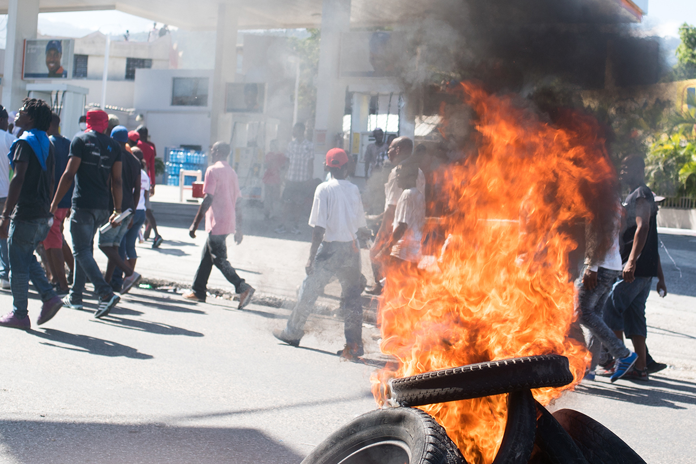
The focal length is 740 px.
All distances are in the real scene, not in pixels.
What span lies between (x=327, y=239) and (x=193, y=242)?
6.58m

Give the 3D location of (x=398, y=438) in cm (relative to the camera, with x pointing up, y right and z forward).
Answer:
(-76, 19, 276)

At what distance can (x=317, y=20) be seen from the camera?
20.4 m

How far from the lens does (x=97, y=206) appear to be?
7.20 m

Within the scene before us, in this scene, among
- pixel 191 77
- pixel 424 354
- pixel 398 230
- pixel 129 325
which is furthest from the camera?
pixel 191 77

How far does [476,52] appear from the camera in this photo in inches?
164

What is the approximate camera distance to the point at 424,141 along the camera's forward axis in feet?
16.1

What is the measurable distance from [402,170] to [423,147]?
93 cm

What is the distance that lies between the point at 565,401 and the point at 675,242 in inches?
397

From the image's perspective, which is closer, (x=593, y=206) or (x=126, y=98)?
(x=593, y=206)

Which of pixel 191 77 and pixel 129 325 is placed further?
pixel 191 77

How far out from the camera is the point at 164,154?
33581mm

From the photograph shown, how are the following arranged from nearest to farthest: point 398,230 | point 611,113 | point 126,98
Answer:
1. point 611,113
2. point 398,230
3. point 126,98

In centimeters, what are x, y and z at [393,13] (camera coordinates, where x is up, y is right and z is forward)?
(144, 30, 475)

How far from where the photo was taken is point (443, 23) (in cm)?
430

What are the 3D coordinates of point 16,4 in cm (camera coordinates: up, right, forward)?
(531, -769, 1734)

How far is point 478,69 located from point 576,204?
0.95 meters

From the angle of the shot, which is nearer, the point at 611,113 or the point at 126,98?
the point at 611,113

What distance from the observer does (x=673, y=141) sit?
682cm

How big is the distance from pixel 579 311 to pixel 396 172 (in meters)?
1.90

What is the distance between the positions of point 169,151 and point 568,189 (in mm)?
28695

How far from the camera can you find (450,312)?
3.67 meters

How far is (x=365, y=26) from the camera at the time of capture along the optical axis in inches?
231
